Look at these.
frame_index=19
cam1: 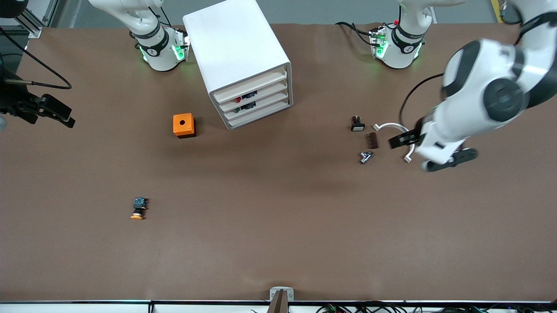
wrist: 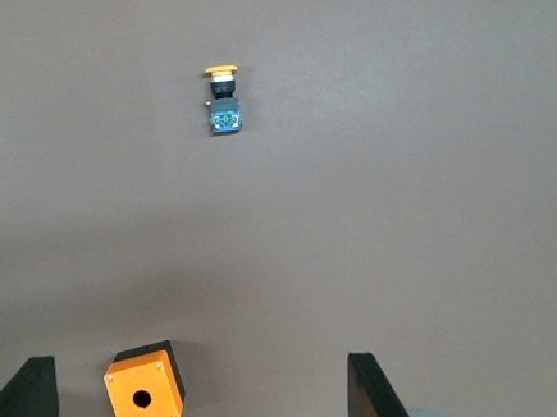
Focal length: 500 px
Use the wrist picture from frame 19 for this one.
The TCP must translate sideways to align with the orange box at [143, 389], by 9.0 cm left.
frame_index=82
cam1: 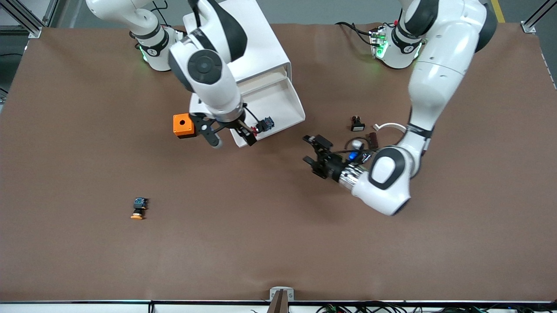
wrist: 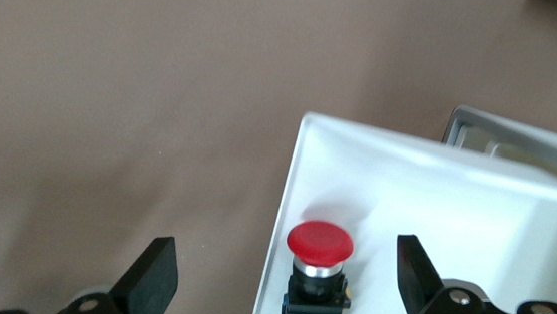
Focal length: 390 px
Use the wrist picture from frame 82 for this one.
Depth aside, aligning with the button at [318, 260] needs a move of 1.5 cm right and 3.1 cm down.
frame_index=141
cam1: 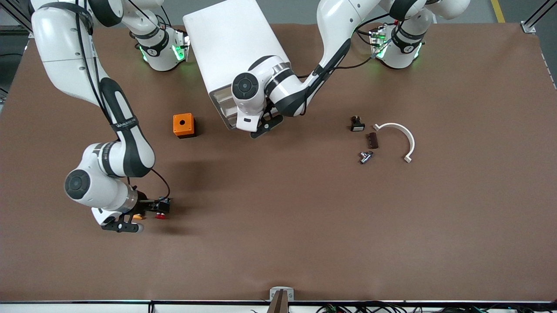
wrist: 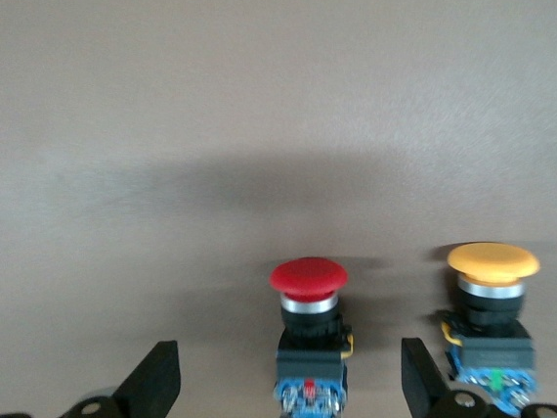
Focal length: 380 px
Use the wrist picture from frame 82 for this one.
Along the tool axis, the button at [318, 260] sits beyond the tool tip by 4.4 cm.
